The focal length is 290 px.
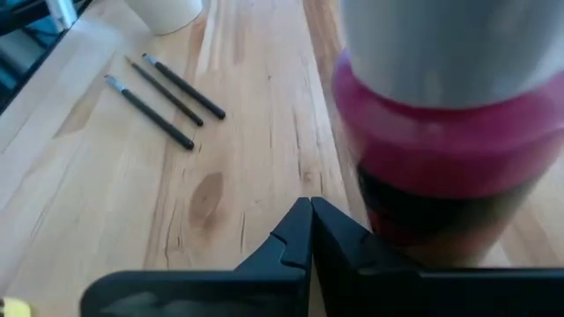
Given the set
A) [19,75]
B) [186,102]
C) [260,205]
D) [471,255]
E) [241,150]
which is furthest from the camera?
[19,75]

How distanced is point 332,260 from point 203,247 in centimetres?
7.1

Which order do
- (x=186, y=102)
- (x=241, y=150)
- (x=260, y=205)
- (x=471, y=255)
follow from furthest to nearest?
(x=186, y=102) → (x=241, y=150) → (x=260, y=205) → (x=471, y=255)

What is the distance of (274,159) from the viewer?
0.14 meters

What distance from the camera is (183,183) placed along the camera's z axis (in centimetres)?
14.9

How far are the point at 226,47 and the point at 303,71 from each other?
81 millimetres

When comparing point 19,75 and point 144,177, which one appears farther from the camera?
point 19,75

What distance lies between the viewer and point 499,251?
89mm

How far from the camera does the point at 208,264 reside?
118mm

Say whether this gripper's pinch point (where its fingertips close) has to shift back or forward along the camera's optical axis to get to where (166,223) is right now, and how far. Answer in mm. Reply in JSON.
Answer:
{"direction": "forward", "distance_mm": 28}

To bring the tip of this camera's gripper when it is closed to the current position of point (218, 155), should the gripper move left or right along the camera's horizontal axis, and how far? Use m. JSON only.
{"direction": "left", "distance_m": 0.047}

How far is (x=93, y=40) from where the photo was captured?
329 mm

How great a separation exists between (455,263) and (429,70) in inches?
2.54

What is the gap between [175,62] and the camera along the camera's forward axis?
0.23 meters

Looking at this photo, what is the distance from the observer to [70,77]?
0.935 ft

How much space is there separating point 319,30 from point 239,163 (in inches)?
4.39

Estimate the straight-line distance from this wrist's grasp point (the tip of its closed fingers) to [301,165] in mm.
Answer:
28

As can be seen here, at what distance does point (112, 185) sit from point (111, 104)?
0.297 feet

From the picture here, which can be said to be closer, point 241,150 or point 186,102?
point 241,150

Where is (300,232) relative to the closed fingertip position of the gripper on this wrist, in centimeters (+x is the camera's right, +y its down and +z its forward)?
(-0.7, 0.1, -3.4)

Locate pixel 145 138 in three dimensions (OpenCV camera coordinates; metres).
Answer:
(-0.091, -0.013, 0.183)

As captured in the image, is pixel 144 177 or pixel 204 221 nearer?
pixel 204 221

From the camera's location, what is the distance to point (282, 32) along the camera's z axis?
207 mm

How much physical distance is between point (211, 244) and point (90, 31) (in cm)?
37.1

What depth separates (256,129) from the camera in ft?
0.51

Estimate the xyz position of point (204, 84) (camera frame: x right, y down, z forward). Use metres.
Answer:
(-0.058, -0.051, 0.199)

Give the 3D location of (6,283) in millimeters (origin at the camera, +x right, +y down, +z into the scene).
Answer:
(-145, 65, 147)
